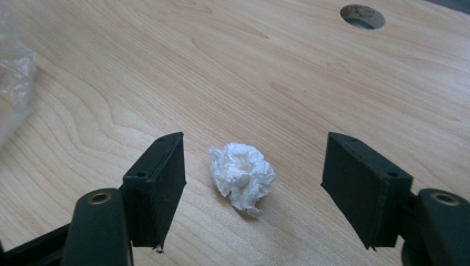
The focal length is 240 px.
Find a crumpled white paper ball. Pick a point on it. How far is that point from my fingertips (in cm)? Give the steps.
Where the fingertips would meet: at (253, 146), depth ≈ 11.2 cm
Crumpled white paper ball: at (242, 175), depth ≈ 13.4 cm
Forward = object depth − fingertip depth = 13.4 − 11.2 = 2.2 cm
Right of the fingertips ≈ -0.5 cm
Down from the fingertips ≈ 1.7 cm
Total distance = √(forward² + right² + down²) = √(2.2² + (-0.5)² + 1.7²) = 2.8 cm
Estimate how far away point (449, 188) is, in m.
0.163
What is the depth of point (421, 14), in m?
0.282
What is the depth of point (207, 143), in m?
0.176
